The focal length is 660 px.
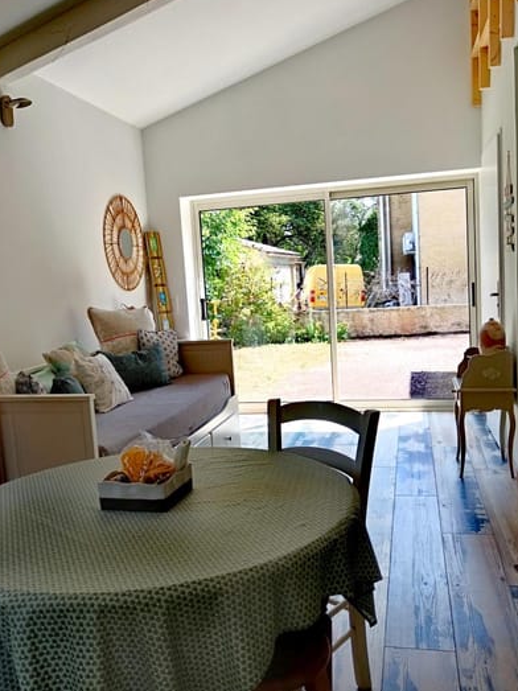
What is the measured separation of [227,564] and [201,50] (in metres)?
4.13

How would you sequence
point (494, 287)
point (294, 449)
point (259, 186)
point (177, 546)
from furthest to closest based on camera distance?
point (259, 186) > point (494, 287) > point (294, 449) > point (177, 546)

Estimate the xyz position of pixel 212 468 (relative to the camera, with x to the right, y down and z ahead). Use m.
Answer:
(-0.12, 0.32, 1.73)

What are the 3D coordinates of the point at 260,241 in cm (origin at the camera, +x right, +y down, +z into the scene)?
(2, -91, 578)

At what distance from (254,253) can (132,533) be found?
15.3 ft

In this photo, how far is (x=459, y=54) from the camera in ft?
16.2

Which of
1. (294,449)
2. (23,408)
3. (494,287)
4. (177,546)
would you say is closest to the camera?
(177,546)

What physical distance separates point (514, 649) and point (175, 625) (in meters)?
1.48

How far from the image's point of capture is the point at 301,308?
574 centimetres

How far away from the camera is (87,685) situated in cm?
105

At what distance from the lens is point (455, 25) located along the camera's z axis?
492 cm

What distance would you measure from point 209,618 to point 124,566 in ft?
0.58

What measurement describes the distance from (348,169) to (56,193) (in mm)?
2275

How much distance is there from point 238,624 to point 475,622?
1.45 meters

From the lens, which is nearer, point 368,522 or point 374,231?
point 368,522

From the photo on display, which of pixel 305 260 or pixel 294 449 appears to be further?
pixel 305 260

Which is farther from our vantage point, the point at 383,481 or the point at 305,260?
the point at 305,260

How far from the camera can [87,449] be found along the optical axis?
278cm

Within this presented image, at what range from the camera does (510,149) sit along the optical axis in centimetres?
367

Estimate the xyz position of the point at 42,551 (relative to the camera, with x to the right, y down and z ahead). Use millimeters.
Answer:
(-407, 389, 1226)

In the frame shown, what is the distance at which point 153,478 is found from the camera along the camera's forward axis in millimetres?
1438

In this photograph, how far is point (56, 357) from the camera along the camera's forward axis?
3.53 m

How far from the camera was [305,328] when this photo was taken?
5.75 m
